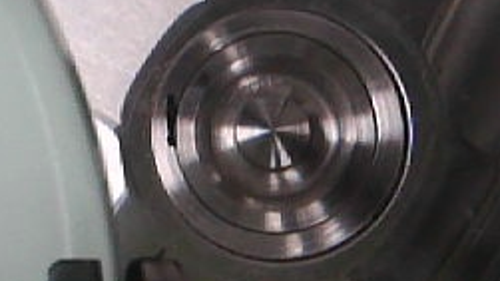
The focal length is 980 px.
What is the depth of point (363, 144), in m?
0.415
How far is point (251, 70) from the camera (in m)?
0.429
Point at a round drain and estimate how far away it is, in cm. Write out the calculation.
Pixel: (271, 106)
Edges: (159, 43), (397, 196)
Apparent size = √((397 - 159)² + (196 - 43)²) = 283 px
Real size ≈ 12.1 cm
Distance = focal length × real size / apparent size = 980 × 12.1 / 283 = 41.9 cm
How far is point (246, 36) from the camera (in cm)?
43.1
